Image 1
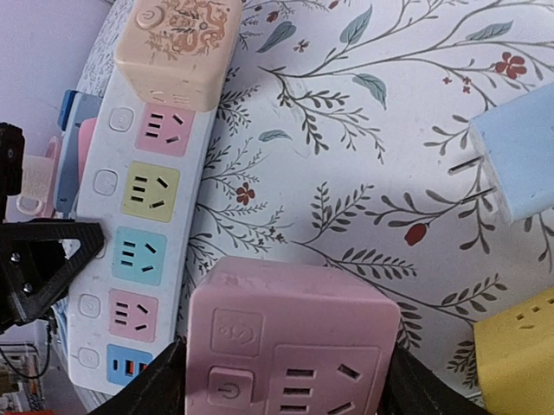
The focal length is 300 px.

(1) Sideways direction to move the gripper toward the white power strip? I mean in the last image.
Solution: Left
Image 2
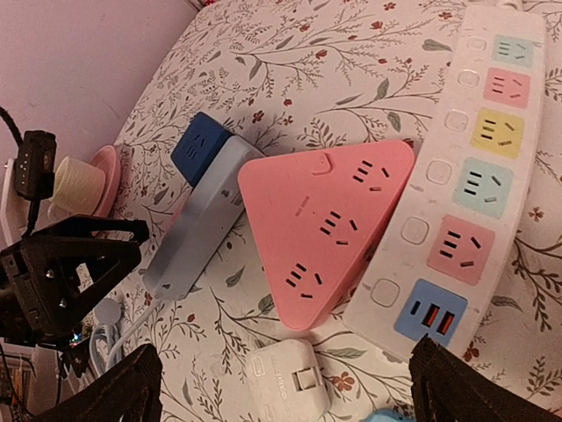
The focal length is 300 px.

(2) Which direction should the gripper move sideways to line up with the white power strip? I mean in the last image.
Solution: Right
